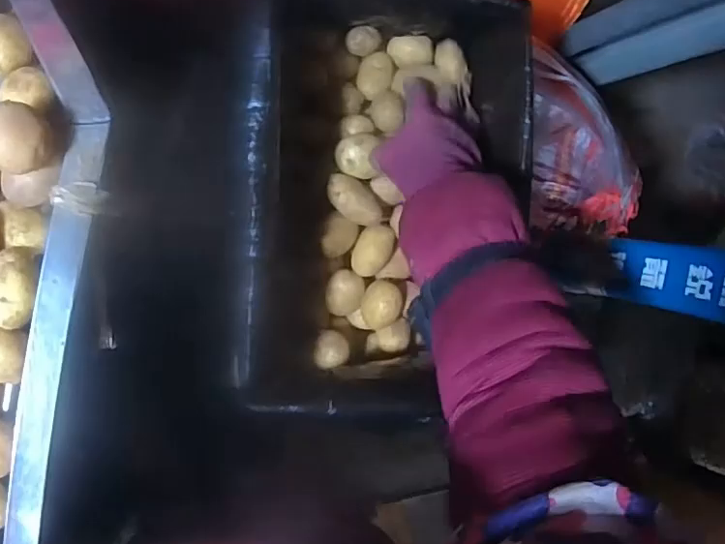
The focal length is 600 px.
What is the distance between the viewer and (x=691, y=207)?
132.5 centimetres

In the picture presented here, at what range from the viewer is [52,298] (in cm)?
32.9

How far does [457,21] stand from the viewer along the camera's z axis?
1.953 feet

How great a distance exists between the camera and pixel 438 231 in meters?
0.455

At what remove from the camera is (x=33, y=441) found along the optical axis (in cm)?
31.7

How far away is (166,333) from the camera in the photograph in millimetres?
816

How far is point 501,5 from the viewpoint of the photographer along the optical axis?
52.0cm
